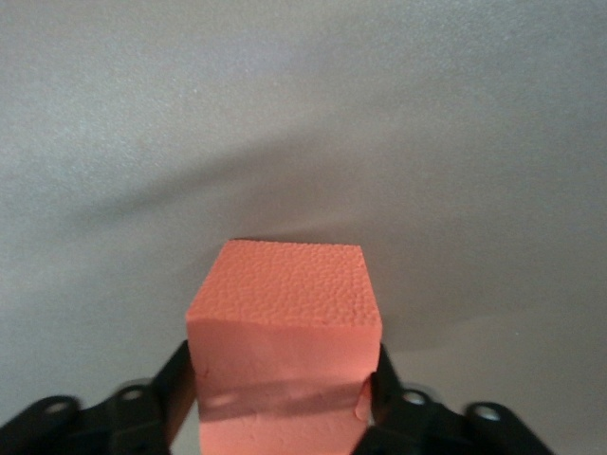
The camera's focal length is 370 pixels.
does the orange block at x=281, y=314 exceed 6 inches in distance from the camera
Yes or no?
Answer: no
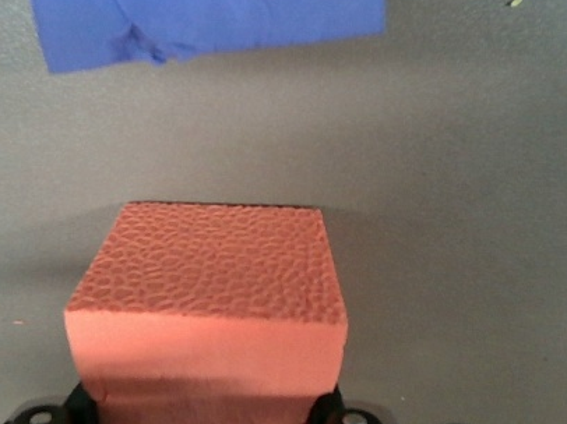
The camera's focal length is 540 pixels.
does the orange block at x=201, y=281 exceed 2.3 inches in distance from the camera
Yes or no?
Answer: yes
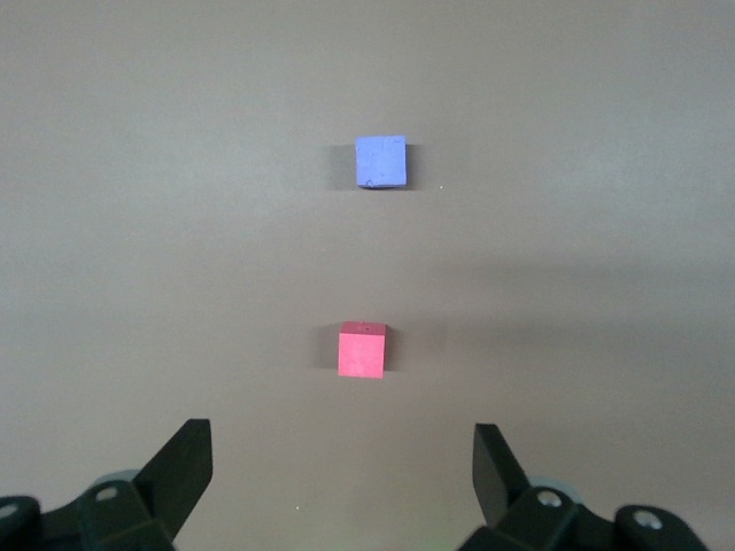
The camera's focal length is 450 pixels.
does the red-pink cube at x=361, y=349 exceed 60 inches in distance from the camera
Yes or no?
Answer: no
